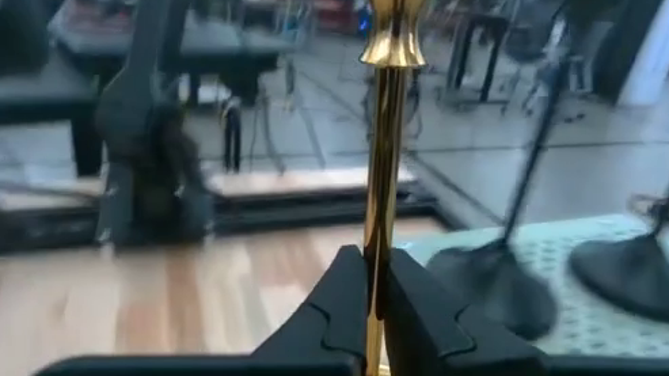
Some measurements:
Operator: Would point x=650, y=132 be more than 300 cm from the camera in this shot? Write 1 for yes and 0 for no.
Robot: 1
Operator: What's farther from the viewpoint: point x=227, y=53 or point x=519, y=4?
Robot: Probably point x=519, y=4.
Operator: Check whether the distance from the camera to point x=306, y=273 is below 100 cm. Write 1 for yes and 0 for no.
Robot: 1
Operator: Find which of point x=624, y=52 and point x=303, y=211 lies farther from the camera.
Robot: Farther: point x=624, y=52
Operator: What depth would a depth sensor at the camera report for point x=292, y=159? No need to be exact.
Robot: It's 287 cm away.
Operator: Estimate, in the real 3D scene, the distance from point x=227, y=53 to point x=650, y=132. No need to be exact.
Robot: Approximately 471 cm.
